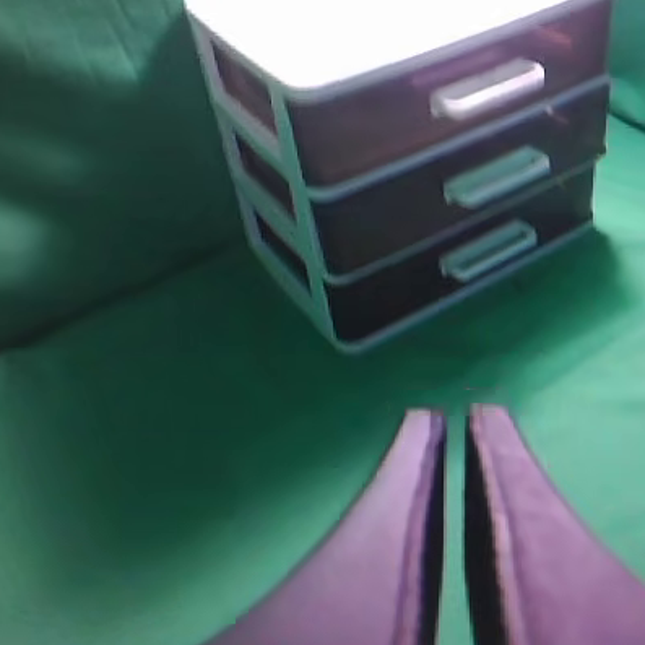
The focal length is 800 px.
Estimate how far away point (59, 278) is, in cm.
80.8
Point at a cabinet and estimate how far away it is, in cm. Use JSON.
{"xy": [413, 124], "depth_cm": 67.0}
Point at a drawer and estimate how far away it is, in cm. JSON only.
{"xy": [460, 91], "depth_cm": 66.7}
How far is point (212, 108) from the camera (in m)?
0.826
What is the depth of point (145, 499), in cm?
66.7
